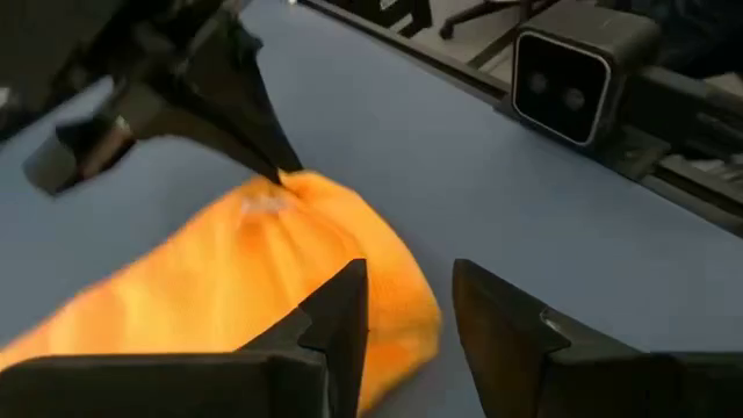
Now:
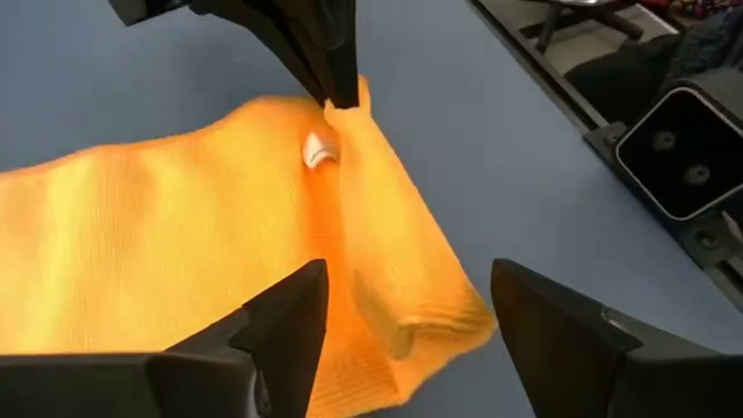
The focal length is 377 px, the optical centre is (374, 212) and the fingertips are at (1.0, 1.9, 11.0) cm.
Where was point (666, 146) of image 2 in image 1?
[542, 86]
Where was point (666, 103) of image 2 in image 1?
[520, 50]
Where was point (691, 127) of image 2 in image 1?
[548, 61]
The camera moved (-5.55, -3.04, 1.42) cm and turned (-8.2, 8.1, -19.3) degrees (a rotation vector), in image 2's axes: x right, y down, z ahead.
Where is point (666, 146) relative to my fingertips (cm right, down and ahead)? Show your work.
In image 1: (542, 86)
Lens distortion: small
With the camera's turn undone = (542, 86) rotated by (8.2, -8.1, 19.3) degrees = (529, 88)
Disparity in x = 529 − 666 = -137 px
Pixels from centre = 529 − 374 = 155 px
Depth = (focal length × move right − pixels from centre × move ahead) ÷ disparity = (377 × (-5.55) − 155 × 1.42) ÷ (-137) = (-2092.35 − 220.1) ÷ (-137) = -2312.45 ÷ (-137) = 16.9 cm
Right of the camera ≈ 13.3 cm
Down from the camera ≈ -3.0 cm
Offset = (right, down, depth) − fingertips = (13.3, -3.0, 16.9) − (1.0, 1.9, 11.0) = (12.3, -4.9, 5.9) cm
If I closed now, would that point be between the fingertips? no
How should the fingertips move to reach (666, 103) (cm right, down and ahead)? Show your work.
In image 1: (520, 50)
Lens distortion: small
With the camera's turn undone = (520, 50) rotated by (8.2, -8.1, 19.3) degrees = (523, 45)
Disparity in x = 523 − 666 = -143 px
Pixels from centre = 523 − 374 = 149 px
Depth = (focal length × move right − pixels from centre × move ahead) ÷ disparity = (377 × (-5.55) − 149 × 1.42) ÷ (-143) = (-2092.35 − 211.58) ÷ (-143) = -2303.93 ÷ (-143) = 16.1 cm
Right of the camera ≈ 12.7 cm
Down from the camera ≈ -4.7 cm
Offset = (right, down, depth) − fingertips = (12.7, -4.7, 16.1) − (1.0, 1.9, 11.0) = (11.7, -6.6, 5.1) cm
If I closed now, would that point be between the fingertips? no
